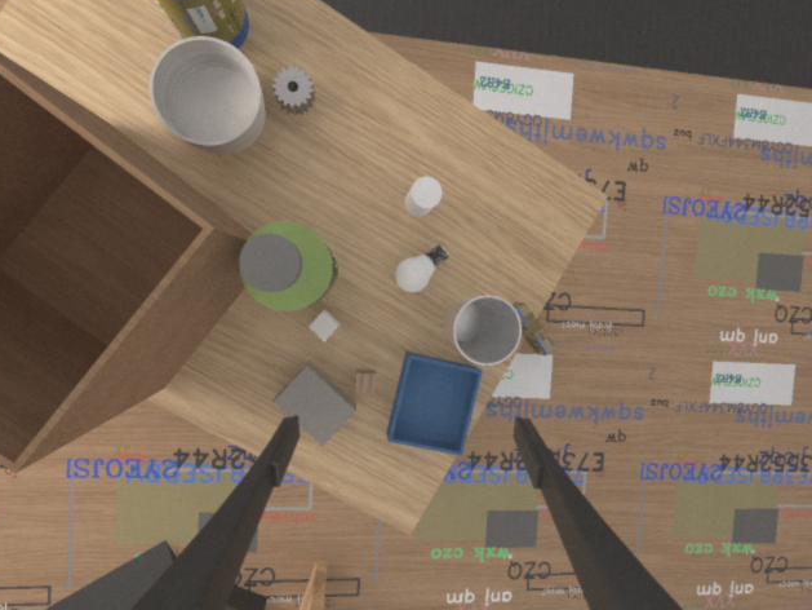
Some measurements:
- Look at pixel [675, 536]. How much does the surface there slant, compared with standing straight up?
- approx. 90°
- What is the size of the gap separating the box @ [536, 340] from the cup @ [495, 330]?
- approx. 2.1 centimeters
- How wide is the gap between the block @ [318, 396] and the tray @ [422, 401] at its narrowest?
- approx. 3.4 centimeters
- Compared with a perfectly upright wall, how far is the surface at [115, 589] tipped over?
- approx. 69°
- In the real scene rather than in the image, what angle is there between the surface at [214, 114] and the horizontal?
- approx. 0°
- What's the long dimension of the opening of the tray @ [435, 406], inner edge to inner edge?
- approx. 7.4 centimeters
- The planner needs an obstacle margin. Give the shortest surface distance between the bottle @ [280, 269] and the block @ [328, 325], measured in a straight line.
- approx. 1.0 centimeters
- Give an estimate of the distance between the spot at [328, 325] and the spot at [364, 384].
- approx. 6.3 centimeters
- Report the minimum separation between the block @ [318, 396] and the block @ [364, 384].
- approx. 1.0 centimeters
